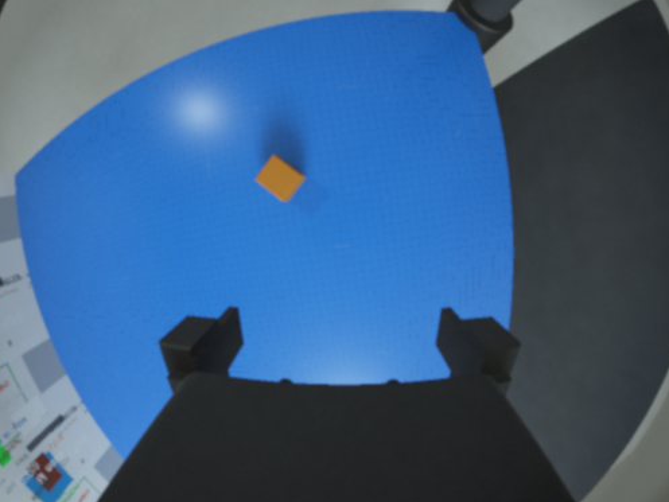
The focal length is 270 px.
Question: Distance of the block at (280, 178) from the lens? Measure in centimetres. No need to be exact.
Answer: 26

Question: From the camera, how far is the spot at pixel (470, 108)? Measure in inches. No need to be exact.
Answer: 10

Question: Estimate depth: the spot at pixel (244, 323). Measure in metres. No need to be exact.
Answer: 0.33

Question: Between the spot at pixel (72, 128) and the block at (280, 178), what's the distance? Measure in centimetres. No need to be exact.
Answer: 43

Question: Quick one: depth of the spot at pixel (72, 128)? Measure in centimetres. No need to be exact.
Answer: 28

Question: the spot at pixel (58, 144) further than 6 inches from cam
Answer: Yes.

